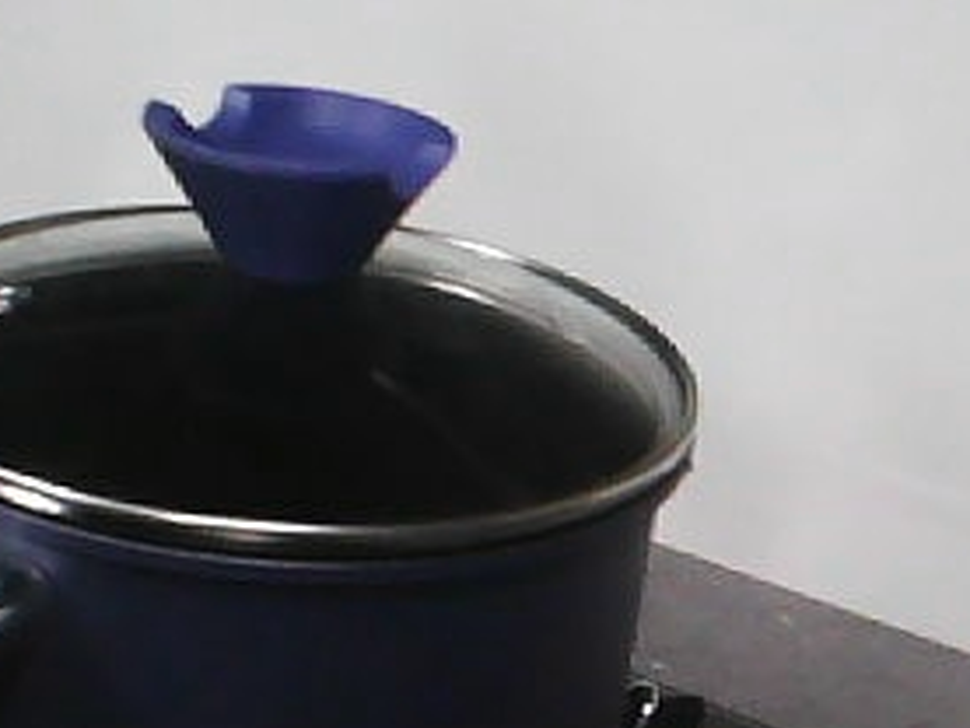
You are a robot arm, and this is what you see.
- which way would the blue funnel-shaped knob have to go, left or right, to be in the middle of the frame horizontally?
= right
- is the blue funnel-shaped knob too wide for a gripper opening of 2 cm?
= Yes
